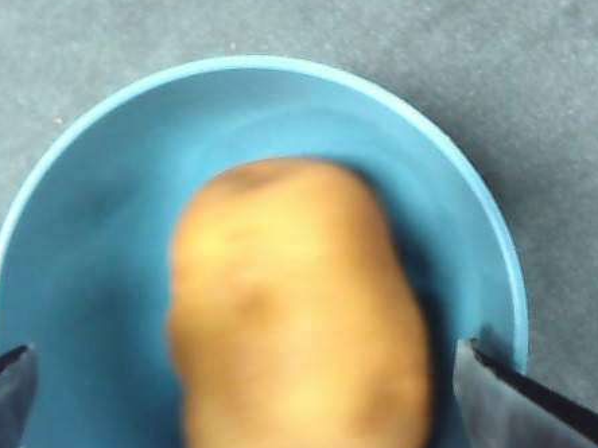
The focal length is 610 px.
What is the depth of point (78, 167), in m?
0.147
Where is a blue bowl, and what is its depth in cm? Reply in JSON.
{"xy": [77, 285], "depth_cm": 16.7}
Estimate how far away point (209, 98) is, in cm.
14.7
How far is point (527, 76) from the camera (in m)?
0.184
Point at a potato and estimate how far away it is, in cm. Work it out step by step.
Position in the image: (298, 338)
Edge pixels: (176, 366), (425, 327)
Apparent size = √((425 - 176)² + (366 - 327)²) = 252 px
True size ≈ 5.9 cm
Depth = focal length · true size / apparent size = 610 · 5.9 / 252 = 14.3 cm
